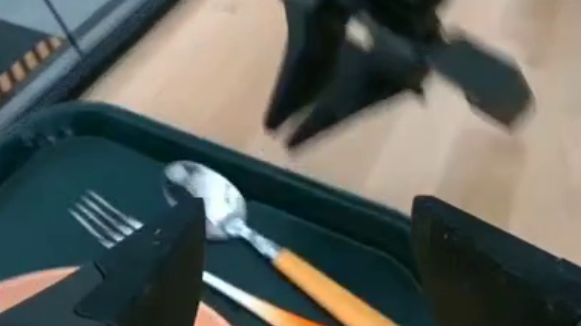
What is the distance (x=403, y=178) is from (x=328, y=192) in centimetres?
6.5

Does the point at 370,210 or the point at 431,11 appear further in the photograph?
the point at 370,210

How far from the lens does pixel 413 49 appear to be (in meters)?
0.25

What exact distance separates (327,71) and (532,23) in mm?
271

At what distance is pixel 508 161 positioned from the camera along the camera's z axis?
1.198 ft

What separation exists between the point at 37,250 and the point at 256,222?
0.15 m

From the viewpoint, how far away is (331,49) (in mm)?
284

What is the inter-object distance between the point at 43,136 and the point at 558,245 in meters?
0.38

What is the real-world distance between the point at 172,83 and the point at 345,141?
0.548 ft

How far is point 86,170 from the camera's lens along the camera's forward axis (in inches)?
15.07

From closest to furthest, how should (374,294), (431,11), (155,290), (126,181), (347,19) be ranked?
(155,290) < (431,11) < (347,19) < (374,294) < (126,181)

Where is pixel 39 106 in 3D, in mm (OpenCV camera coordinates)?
(-209, -47, 400)

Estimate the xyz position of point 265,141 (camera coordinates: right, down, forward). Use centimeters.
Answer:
(-2.0, -1.7, 39.2)

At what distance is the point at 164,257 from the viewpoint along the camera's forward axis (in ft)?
0.24

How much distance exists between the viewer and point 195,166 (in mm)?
366

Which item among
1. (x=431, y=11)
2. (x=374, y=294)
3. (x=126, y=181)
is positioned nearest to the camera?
(x=431, y=11)

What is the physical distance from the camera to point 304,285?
12.28 inches

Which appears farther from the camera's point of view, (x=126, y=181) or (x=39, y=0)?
(x=39, y=0)

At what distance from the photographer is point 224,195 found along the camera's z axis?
0.35 metres

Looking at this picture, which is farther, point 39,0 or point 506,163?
point 39,0

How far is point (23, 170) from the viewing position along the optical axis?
0.39 metres

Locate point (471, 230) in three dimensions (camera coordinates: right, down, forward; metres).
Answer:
(0.031, 0.011, 0.087)

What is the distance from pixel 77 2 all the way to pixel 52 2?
0.12 m
